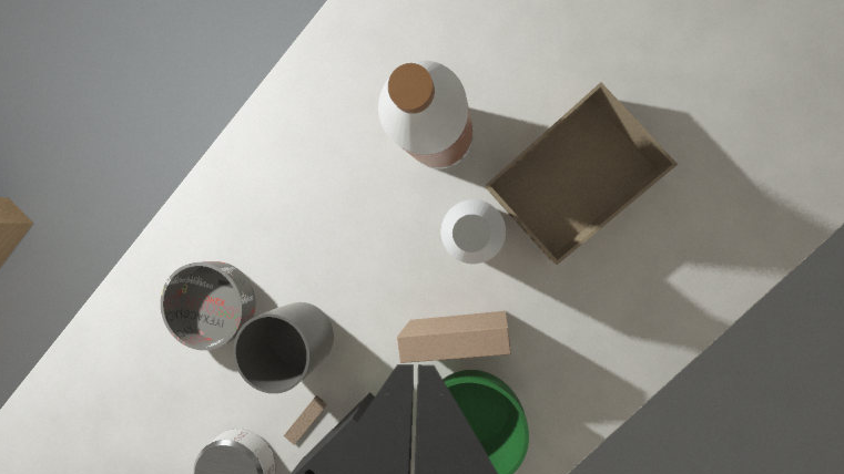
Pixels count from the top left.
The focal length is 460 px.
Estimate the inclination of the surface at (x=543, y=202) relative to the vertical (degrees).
90
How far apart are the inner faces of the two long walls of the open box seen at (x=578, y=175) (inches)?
3.7
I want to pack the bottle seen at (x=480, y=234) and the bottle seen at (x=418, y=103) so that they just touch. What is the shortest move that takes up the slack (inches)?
1.7
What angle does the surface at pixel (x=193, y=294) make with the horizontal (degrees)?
0
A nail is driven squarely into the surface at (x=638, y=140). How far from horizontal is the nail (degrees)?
0
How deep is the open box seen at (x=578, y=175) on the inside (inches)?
1.7
